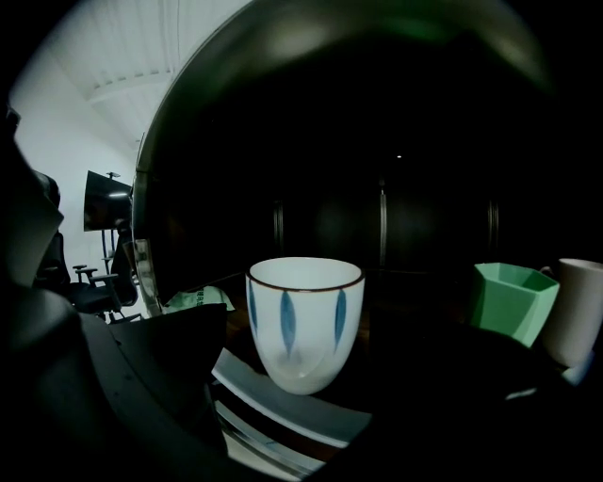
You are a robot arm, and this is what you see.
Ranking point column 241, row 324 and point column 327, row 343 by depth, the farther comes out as point column 241, row 324.
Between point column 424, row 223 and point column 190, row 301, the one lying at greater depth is point column 424, row 223.
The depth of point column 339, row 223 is 441 mm.
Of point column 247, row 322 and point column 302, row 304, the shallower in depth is point column 302, row 304.
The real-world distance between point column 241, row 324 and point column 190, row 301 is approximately 106 mm.
